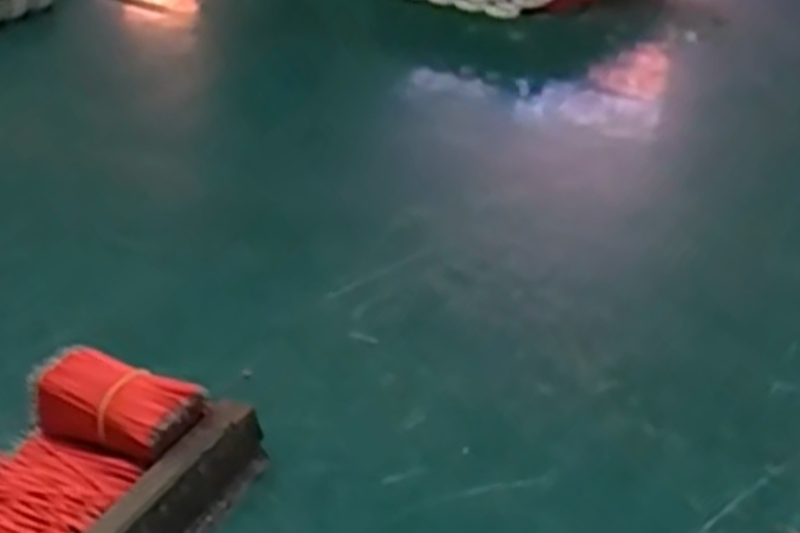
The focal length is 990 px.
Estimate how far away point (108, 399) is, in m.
0.390
